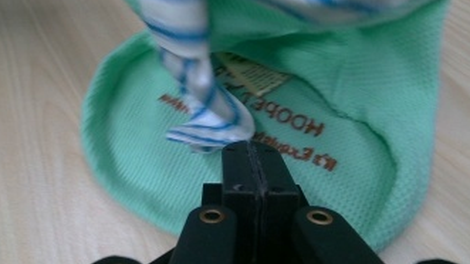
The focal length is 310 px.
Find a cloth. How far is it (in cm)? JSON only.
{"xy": [345, 118], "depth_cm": 14.8}
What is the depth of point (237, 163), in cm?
8.7
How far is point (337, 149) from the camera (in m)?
0.14
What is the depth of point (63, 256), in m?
0.14
